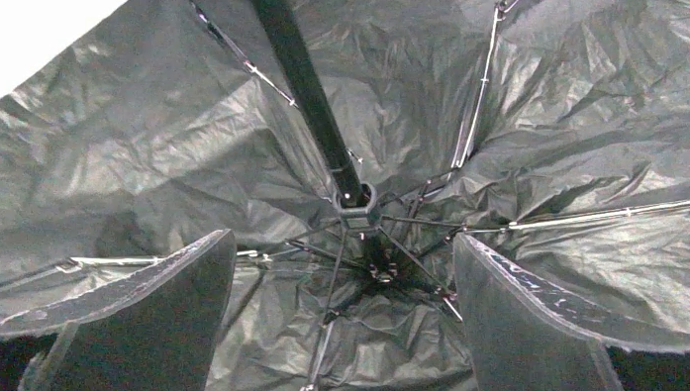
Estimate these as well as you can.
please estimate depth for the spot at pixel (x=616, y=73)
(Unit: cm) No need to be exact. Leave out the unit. 32
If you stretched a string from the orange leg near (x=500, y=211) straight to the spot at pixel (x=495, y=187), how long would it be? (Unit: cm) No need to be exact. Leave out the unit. Orange leg not visible
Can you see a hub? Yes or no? Yes
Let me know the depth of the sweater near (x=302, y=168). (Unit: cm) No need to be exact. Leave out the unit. Not found
